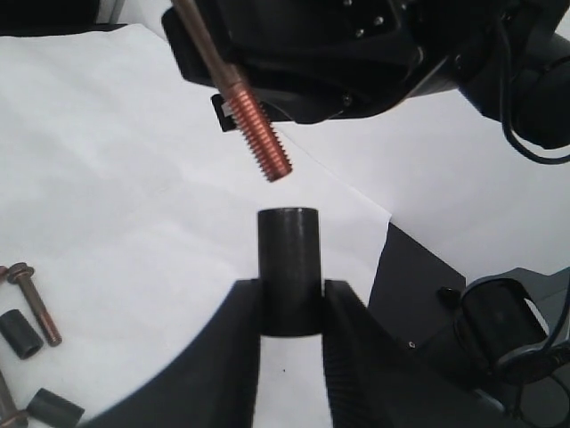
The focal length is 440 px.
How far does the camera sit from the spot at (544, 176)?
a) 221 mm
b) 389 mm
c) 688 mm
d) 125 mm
c)
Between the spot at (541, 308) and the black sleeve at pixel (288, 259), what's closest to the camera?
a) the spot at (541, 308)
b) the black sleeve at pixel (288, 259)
b)
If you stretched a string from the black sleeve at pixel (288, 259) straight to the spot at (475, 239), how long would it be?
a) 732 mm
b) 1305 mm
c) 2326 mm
a)
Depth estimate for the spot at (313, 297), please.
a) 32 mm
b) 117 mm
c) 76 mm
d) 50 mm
b)
